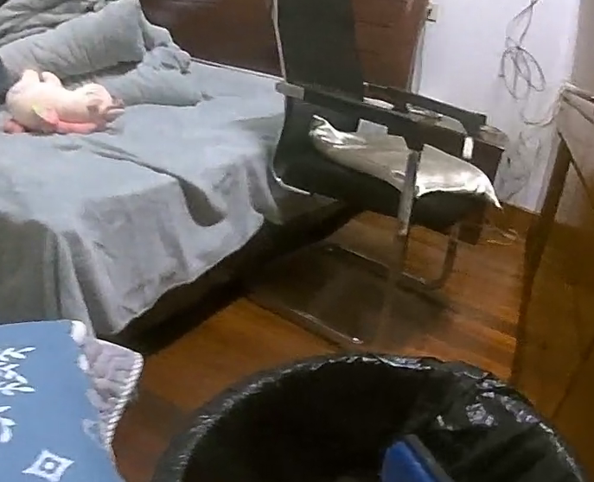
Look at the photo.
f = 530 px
Of pixel 396,365 and pixel 215,149, the one in front from the camera's view is pixel 396,365.
Out of pixel 200,166 and pixel 138,62, the one further from the camera is pixel 138,62.
Pixel 215,149 and pixel 138,62 are 64 cm apart.
The camera sees pixel 577,180 at a depth of 131 cm.
In camera coordinates, pixel 484,277 has a depth of 199 cm.
The image puts pixel 471,459 at a depth of 41 cm.
